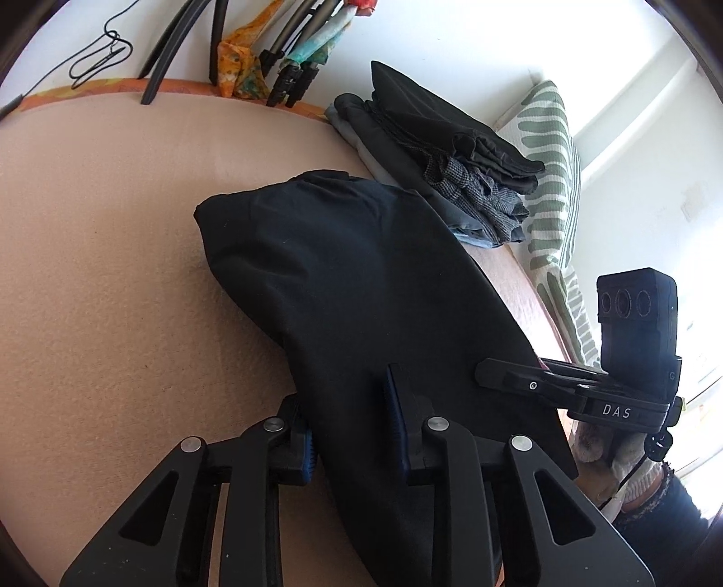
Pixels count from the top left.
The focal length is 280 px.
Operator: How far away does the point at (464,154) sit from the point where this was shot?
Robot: 22 centimetres.
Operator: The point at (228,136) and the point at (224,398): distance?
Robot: 24 centimetres.
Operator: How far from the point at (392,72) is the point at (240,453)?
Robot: 46 centimetres.
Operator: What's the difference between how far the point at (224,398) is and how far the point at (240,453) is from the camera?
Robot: 4 centimetres.
